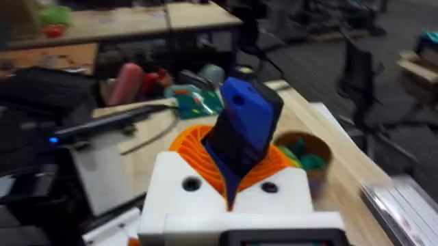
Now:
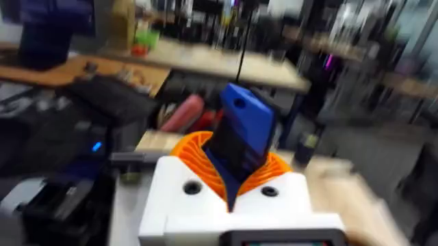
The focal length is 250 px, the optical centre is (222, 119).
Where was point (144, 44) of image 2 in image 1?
[56, 22]
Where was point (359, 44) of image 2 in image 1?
out of view
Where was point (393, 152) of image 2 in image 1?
[330, 57]
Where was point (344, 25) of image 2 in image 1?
out of view
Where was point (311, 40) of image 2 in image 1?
out of view
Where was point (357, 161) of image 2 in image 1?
[302, 76]
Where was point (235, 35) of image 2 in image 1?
out of view
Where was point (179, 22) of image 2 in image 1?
out of view
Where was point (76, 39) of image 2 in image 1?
out of view
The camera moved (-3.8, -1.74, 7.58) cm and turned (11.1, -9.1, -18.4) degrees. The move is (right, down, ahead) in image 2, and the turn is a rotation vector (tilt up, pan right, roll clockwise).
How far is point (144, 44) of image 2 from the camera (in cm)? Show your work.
Match in image 1: (56, 22)
Lens distortion: small
Without the rotation = (56, 22) rotated by (-11.1, 9.1, 18.4) degrees = (142, 44)
Disparity in x = 142 - 144 = -2 px, too small to triangulate
Estimated depth ≈ 255.0 cm
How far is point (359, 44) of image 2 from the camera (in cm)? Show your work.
Match in image 1: out of view, so can't triangulate
Estimated depth ≈ 395.7 cm
